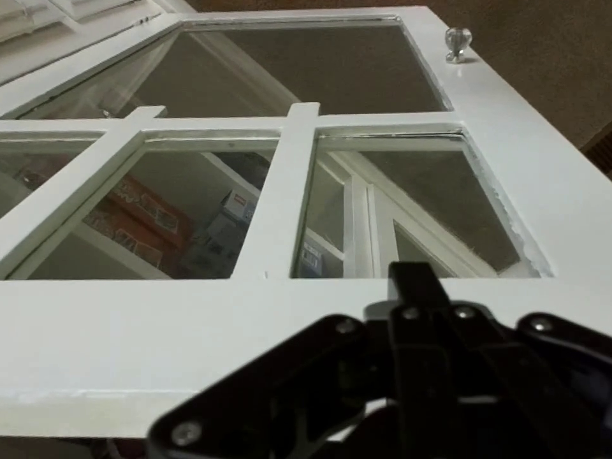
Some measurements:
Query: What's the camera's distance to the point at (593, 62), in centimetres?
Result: Around 100.2 centimetres
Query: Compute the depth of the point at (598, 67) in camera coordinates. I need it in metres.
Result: Around 1.006 metres
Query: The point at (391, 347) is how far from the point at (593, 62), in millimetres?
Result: Around 1152 millimetres
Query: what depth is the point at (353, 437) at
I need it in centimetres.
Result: Around 8.7 centimetres
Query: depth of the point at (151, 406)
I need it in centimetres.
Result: Around 14.7 centimetres
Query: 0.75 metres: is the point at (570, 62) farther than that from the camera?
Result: Yes
